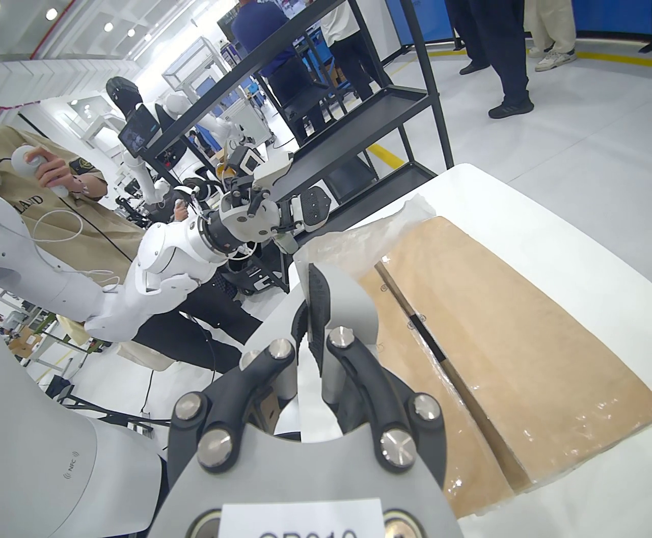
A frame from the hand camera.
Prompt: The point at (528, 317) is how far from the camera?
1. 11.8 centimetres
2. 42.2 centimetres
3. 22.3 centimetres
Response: 3.

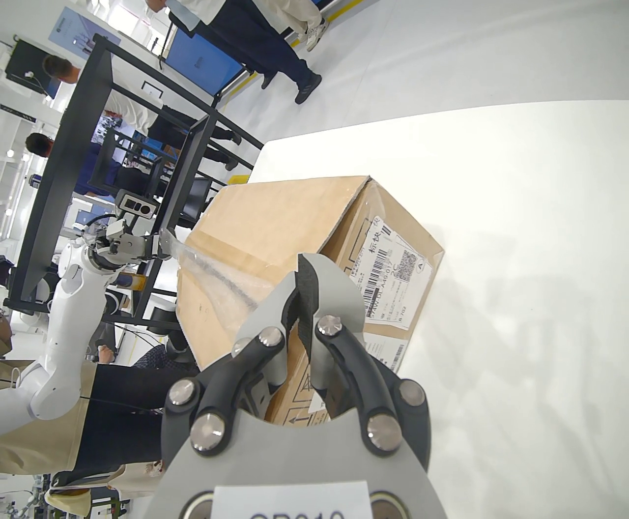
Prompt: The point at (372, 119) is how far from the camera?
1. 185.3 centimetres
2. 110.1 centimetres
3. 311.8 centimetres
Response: 2.

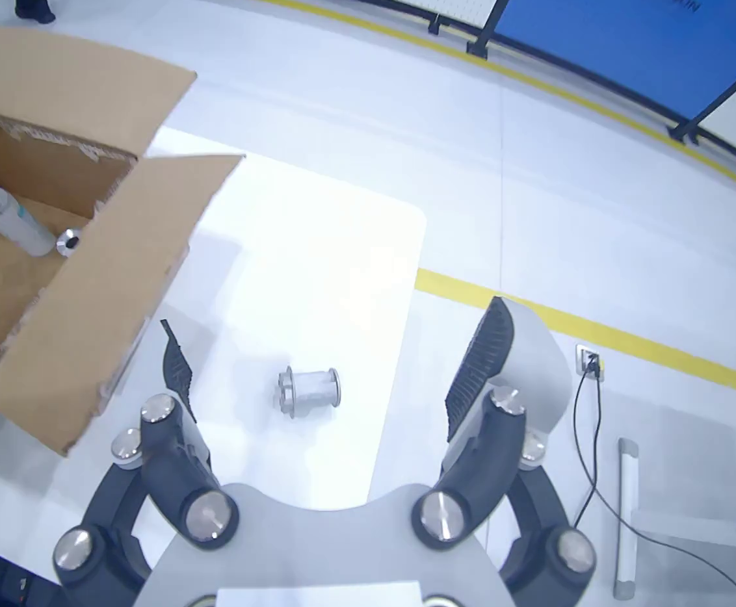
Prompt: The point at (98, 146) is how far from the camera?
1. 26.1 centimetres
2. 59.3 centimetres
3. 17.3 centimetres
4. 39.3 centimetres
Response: 1.

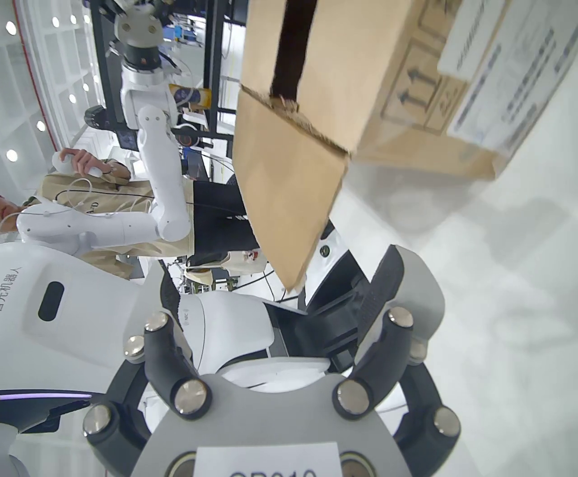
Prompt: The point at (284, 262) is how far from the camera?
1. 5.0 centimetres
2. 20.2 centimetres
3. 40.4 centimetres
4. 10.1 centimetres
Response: 2.

